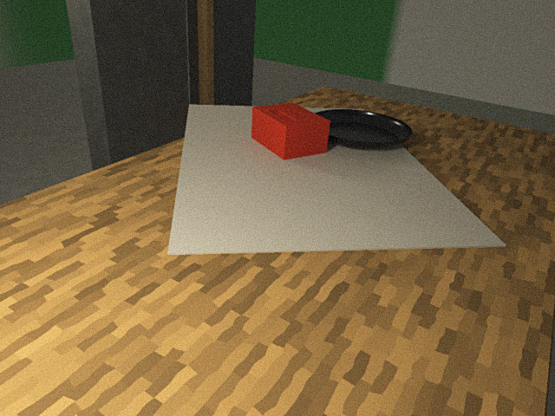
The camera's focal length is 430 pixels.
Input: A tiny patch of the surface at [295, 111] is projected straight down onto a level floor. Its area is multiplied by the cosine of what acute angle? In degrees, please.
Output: 0 deg
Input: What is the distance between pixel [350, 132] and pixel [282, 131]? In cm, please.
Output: 20.6 centimeters
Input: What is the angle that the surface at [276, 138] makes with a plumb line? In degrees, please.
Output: 0 deg
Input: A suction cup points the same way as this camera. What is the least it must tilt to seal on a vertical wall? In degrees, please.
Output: 29 deg
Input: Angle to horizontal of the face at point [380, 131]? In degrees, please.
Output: 2 deg
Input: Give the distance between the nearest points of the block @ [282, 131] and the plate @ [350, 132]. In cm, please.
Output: 1.0 centimeters
